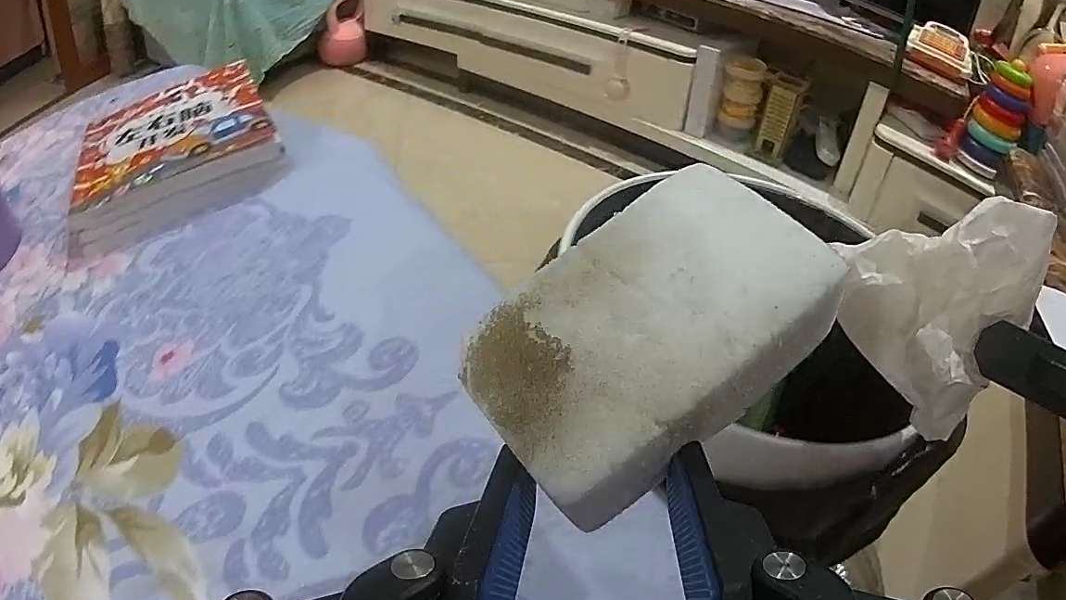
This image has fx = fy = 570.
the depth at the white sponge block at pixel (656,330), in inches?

That's 4.3 inches.

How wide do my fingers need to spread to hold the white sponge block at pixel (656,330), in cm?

Maybe 5.0 centimetres.

